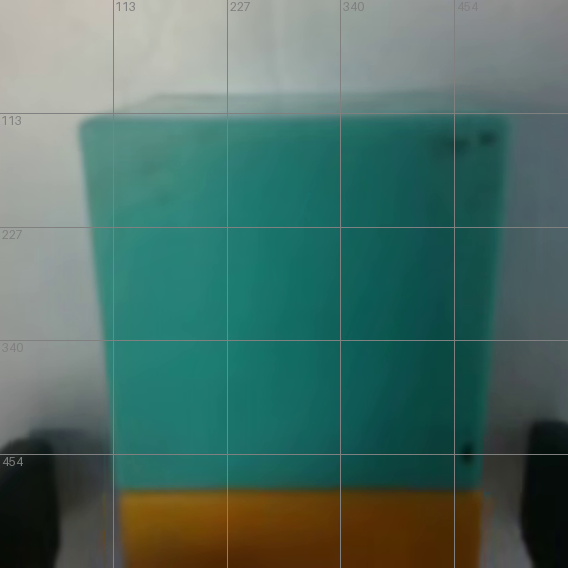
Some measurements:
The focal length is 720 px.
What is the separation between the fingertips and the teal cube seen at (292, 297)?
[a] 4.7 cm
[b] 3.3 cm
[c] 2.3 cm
a
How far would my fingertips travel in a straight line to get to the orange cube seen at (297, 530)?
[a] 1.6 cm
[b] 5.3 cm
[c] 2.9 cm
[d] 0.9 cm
c
